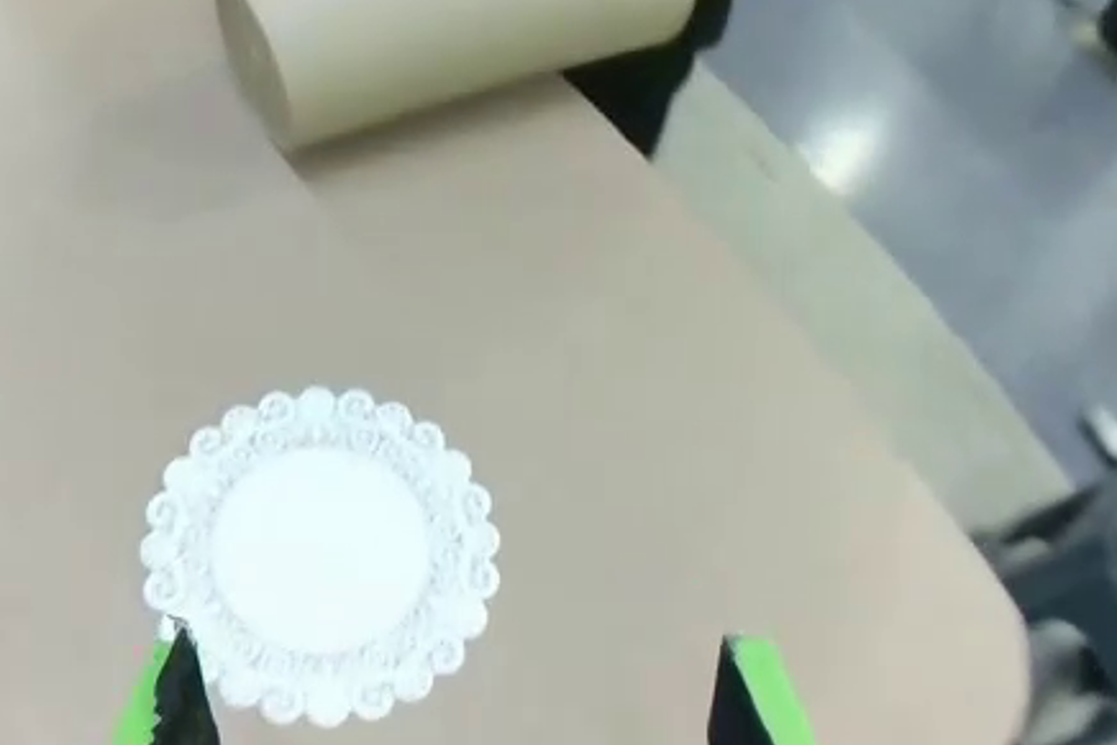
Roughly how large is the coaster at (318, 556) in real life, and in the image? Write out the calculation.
Physical size ≈ 9.7 cm
Edges: (142, 558), (490, 558)
Size in the image = 490 - 142 = 348 px
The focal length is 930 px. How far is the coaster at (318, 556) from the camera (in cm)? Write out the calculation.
Distance = focal length × physical size / size in the image = 930 × 9.7 / 348 = 25.9 cm
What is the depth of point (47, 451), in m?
0.255
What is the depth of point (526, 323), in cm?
29.3
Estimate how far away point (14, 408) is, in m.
0.261
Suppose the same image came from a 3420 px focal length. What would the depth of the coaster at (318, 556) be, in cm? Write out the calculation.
Distance = focal length × physical size / size in the image = 3420 × 9.7 / 348 = 95.3 cm
